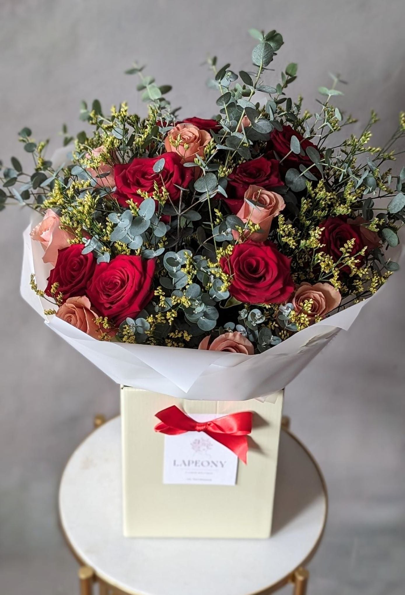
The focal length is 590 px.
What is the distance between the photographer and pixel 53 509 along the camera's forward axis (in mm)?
1578

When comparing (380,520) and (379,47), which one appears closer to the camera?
(379,47)

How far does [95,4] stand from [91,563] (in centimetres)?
106

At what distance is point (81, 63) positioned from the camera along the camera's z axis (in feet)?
4.14

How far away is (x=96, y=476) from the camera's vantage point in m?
1.11

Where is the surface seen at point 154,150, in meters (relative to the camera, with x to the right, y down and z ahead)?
(-0.07, -0.21, 0.84)

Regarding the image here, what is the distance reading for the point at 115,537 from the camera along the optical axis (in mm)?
985

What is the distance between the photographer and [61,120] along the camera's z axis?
1309 millimetres

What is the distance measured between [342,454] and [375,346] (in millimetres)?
346

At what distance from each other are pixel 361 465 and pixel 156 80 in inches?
44.6

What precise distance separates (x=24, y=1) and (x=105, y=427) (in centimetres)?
88

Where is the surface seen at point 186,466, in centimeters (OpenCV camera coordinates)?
(-2, 25, 89)

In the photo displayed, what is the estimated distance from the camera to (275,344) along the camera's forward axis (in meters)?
0.76

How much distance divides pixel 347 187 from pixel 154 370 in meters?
0.34

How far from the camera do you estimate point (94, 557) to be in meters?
0.95

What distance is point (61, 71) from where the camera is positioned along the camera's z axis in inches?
49.8

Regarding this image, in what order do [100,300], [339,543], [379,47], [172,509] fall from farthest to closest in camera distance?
[339,543]
[379,47]
[172,509]
[100,300]

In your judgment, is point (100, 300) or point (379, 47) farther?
point (379, 47)

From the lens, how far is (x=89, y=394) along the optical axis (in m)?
1.60

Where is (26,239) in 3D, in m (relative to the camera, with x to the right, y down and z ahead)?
(-0.26, -0.09, 0.88)

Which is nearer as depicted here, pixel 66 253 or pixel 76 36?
pixel 66 253

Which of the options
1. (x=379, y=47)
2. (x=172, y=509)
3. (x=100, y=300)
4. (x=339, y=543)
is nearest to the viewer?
(x=100, y=300)

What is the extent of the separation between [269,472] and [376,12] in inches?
36.1
